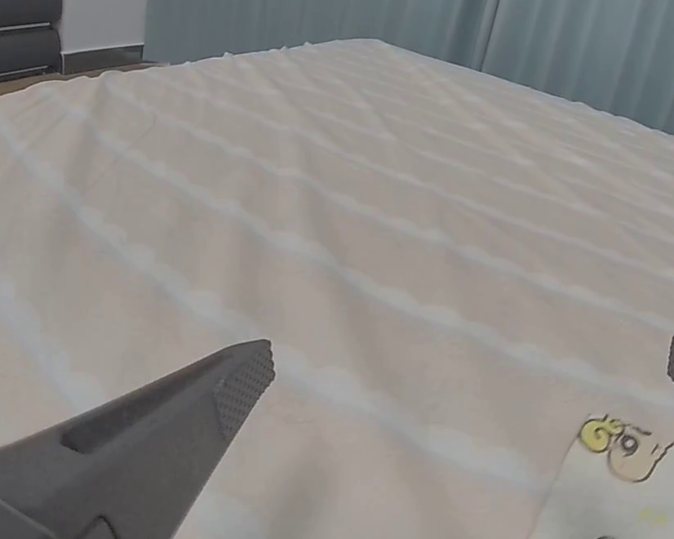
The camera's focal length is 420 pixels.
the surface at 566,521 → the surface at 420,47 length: 132.6 cm.
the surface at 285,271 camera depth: 26.2 cm.
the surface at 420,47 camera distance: 119.6 cm.
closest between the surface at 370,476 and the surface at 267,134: The surface at 370,476.
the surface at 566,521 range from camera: 14.9 cm.
